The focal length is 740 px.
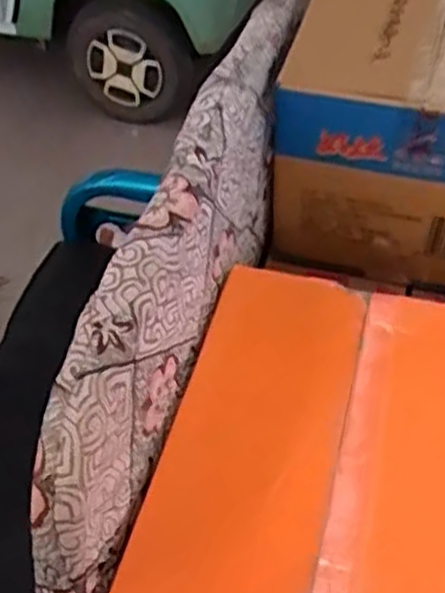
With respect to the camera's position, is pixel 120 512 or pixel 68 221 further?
pixel 68 221

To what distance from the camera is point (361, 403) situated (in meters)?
0.58

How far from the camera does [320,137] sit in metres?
0.71

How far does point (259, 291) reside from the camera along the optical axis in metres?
0.64

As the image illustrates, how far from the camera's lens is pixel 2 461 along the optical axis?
1.00 m

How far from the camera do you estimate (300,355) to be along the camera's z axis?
60.4cm

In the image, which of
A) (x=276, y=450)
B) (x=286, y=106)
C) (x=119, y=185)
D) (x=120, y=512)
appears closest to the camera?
(x=120, y=512)

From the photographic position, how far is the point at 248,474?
0.54 metres

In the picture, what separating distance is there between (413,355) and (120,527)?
26.8cm

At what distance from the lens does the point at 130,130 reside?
2.49m

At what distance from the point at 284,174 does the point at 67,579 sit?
465 mm

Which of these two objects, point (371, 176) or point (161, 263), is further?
point (371, 176)

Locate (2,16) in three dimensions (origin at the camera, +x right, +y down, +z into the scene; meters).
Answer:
(-0.710, -0.898, 2.444)

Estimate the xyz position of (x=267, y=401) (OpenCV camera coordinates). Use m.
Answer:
(0.035, 0.083, 0.581)

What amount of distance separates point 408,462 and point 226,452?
0.14m

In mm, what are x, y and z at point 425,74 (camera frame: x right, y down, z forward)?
(183, -199, 696)

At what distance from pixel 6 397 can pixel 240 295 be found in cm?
52.6

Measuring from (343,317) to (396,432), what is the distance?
0.11m

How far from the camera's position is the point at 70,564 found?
44.6cm

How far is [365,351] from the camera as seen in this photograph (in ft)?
1.98

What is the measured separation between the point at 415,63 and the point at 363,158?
0.09 m

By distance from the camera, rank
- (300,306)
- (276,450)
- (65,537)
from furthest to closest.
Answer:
1. (300,306)
2. (276,450)
3. (65,537)

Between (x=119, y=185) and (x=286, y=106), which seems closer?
(x=286, y=106)
